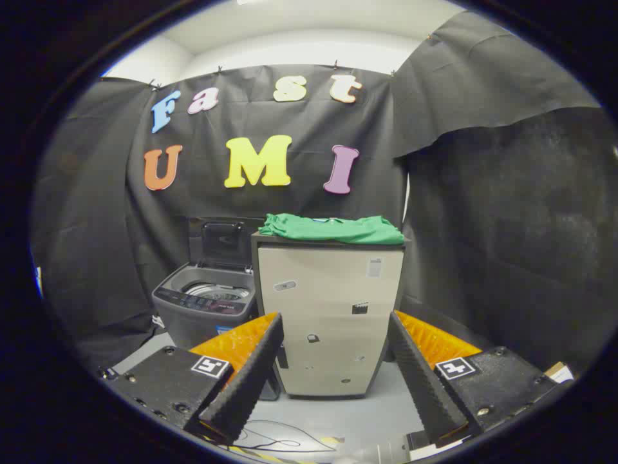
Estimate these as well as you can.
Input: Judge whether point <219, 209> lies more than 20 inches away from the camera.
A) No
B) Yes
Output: B)
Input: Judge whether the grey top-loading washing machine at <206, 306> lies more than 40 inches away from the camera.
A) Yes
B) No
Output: B)
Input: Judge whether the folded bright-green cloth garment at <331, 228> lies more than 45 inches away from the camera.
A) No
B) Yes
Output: A)
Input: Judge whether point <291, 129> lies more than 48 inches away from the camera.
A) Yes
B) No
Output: B)
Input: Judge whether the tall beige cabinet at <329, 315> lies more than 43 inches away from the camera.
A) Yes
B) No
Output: B)
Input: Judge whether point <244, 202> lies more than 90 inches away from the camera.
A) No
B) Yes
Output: A)
